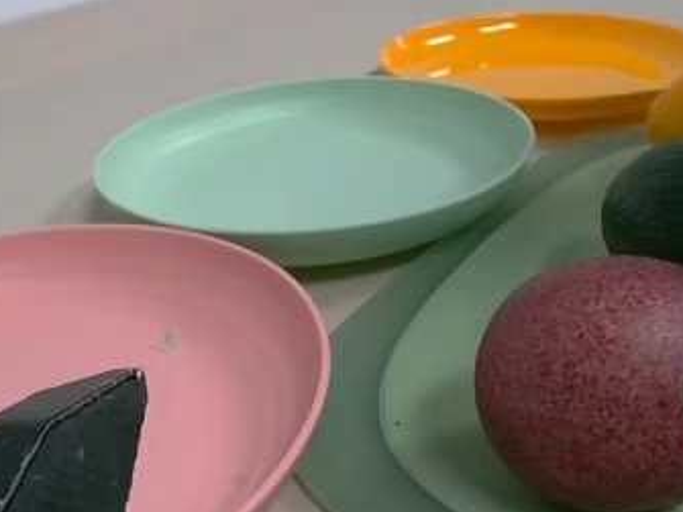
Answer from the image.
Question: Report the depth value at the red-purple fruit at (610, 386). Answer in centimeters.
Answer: 15.8

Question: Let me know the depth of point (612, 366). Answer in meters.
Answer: 0.159

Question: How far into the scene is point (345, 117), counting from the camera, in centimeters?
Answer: 42.6

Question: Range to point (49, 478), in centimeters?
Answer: 7.2

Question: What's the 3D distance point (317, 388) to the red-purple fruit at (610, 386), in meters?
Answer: 0.069

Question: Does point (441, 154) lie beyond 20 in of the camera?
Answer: no

